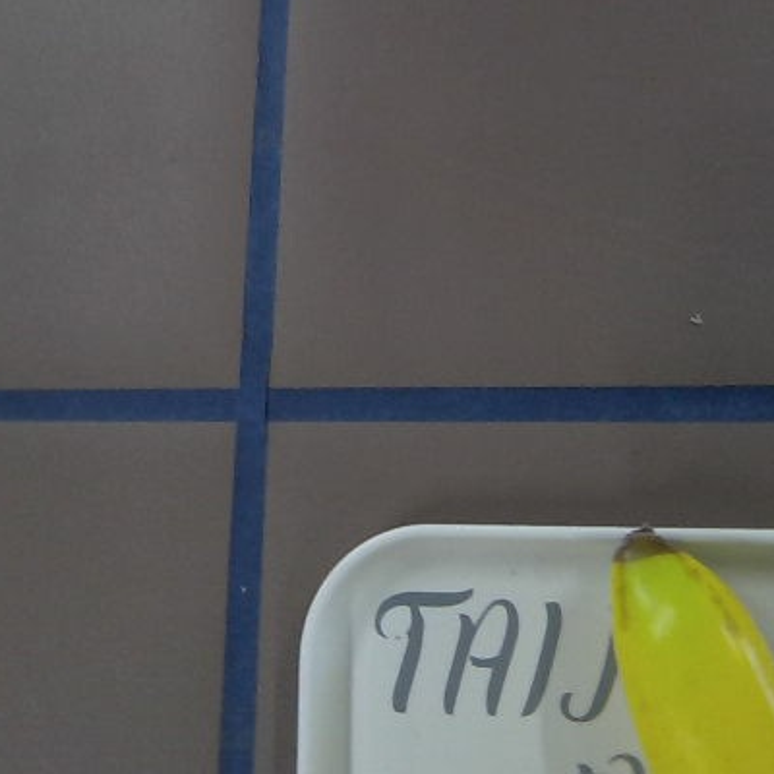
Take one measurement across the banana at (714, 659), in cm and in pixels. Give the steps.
Real span ≈ 3.4 cm
Endpoints: (628, 700), (763, 637)
Apparent span = √((763 − 628)² + (700 − 637)²) = 149 px
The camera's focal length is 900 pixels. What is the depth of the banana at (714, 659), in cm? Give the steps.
Depth = focal length × real span ÷ apparent span = 900 × 3.4 ÷ 149 = 20.5 cm
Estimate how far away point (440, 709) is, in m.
0.236
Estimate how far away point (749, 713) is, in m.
0.194
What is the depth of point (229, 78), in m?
0.294
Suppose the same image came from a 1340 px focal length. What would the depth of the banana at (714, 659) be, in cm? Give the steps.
Depth = focal length × real span ÷ apparent span = 1340 × 3.4 ÷ 149 = 30.6 cm
